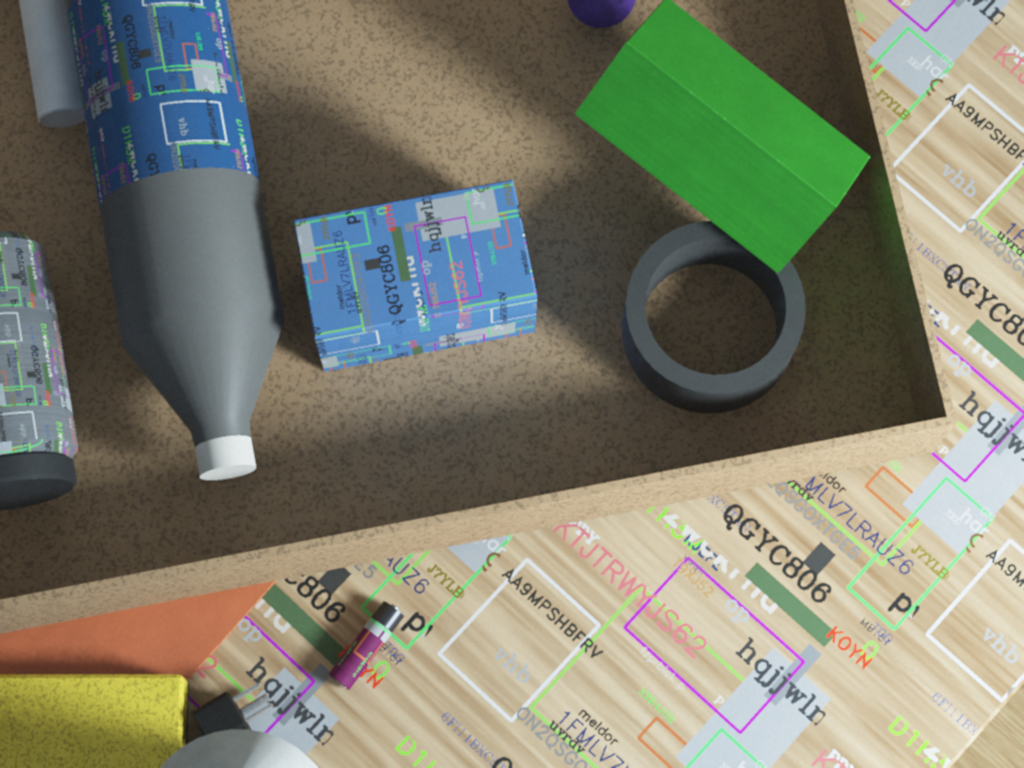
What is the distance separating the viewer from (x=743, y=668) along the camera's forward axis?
129.3cm

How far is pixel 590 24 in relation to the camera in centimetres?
135.3

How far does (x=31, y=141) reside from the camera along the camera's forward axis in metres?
1.355

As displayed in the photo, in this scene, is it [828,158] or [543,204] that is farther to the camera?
[543,204]

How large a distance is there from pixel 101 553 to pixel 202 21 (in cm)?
29.4

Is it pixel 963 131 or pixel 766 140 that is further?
pixel 963 131

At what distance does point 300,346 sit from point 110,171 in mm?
145

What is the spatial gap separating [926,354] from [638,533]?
0.185 m

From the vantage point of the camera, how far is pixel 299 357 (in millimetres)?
1326

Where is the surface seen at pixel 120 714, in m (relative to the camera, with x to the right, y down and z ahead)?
(-0.207, 0.174, 1.258)

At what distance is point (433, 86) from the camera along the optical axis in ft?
4.476

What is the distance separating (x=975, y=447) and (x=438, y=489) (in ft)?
0.980

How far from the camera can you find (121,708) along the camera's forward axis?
125.9 cm

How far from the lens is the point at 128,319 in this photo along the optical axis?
1260 mm

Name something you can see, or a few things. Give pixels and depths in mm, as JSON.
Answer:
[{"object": "charger", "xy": [228, 712], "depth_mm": 1254}]

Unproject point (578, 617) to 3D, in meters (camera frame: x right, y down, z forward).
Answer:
(0.036, 0.127, 1.299)

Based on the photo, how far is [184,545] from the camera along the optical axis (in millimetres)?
1301
